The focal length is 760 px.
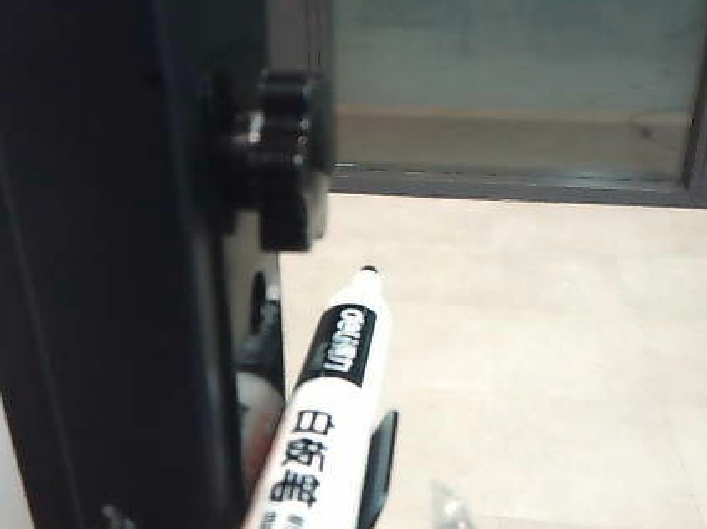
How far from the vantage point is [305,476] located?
111mm

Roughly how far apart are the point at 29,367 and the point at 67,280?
0.060ft

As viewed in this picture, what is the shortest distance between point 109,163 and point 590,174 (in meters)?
2.007

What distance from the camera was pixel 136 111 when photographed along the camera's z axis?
0.260ft

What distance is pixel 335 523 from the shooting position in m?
0.106

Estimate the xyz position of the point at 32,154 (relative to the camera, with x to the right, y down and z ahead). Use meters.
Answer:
(-0.035, -0.012, 0.083)

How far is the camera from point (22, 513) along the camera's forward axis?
5.14 inches

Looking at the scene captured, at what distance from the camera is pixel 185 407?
0.099 m

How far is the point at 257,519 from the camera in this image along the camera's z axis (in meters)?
0.105

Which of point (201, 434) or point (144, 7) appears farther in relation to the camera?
point (201, 434)

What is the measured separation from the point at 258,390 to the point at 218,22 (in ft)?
0.182

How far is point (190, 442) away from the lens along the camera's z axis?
0.101 m

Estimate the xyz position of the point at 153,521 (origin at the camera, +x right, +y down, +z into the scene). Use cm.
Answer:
(-2.8, 3.6, 10.9)

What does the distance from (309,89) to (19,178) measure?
3.5cm

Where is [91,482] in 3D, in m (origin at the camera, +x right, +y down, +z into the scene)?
(-0.036, 0.030, 0.106)

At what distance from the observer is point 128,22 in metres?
0.075

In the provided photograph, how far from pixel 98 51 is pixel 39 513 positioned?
79mm

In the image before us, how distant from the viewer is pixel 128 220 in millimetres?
86

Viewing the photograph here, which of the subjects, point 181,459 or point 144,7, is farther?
point 181,459

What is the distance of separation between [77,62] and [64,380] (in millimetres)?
42
